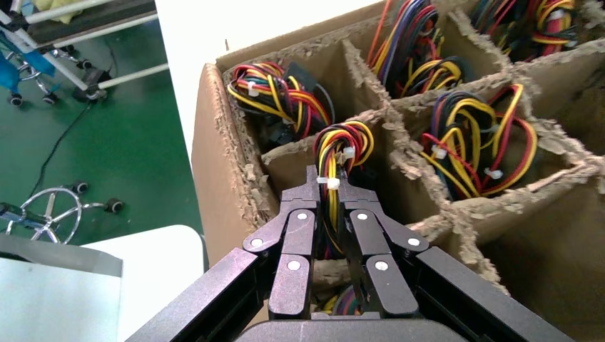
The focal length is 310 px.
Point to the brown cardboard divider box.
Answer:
(213, 164)
